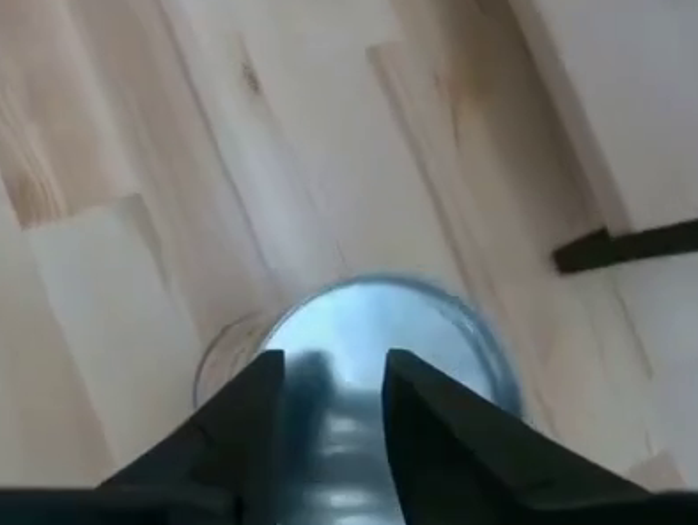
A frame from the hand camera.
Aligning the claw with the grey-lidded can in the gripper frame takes 11 millimeters to the right and 4 millimeters up.
